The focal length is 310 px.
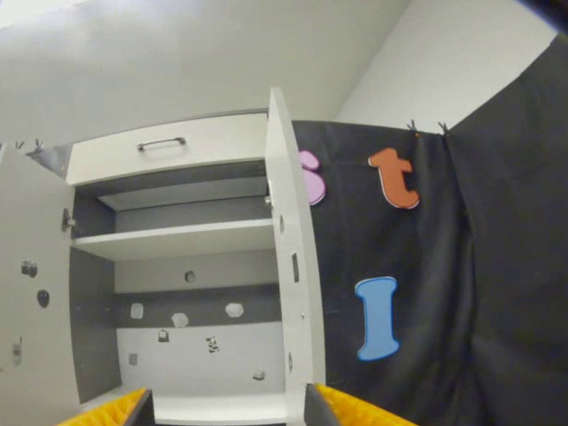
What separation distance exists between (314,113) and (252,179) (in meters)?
2.634

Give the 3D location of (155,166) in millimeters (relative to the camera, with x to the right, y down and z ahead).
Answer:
(-282, -128, 627)

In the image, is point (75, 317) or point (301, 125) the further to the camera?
point (301, 125)

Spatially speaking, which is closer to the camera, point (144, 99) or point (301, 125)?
point (301, 125)

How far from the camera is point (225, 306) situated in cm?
80.1

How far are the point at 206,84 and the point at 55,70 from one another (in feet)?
4.293

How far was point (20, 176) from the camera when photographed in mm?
378

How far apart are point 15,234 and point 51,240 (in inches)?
4.67

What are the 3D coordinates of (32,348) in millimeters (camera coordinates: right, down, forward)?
(-422, 244, 319)

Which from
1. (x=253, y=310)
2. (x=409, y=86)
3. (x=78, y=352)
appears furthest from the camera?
(x=409, y=86)

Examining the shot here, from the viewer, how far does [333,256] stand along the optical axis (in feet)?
3.180

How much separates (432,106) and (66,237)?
1953 mm

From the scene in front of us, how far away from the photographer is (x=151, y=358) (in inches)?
27.45

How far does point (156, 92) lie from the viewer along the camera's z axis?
2288 millimetres

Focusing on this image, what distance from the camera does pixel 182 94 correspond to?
7.930ft

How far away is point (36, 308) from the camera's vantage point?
1.208 feet

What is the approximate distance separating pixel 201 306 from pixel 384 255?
64.4cm

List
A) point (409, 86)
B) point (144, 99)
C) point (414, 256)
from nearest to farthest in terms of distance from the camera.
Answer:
point (414, 256)
point (409, 86)
point (144, 99)

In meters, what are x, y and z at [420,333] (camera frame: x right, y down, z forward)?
(0.515, 0.450, 0.915)

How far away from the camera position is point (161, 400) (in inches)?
22.47

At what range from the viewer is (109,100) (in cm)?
218.1

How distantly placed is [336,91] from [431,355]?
271.1 cm

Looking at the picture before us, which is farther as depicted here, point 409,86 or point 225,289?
point 409,86
